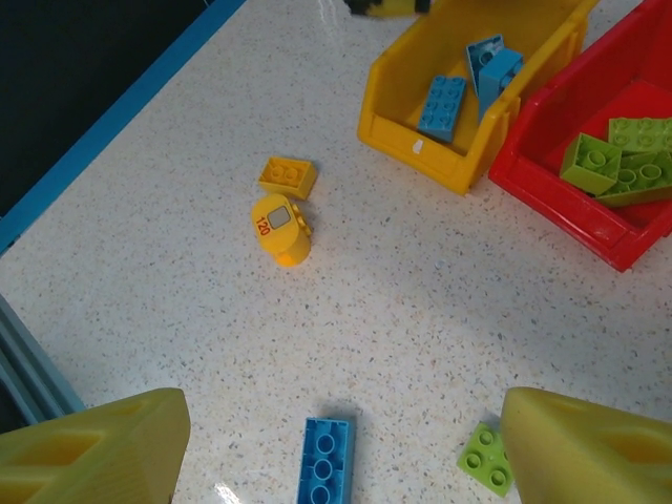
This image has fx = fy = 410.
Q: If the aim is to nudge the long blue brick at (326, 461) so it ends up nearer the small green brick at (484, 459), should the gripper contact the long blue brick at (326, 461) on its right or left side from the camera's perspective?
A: left
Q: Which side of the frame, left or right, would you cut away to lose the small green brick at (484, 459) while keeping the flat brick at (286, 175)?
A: right
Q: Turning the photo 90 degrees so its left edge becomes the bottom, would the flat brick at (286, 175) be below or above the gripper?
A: below
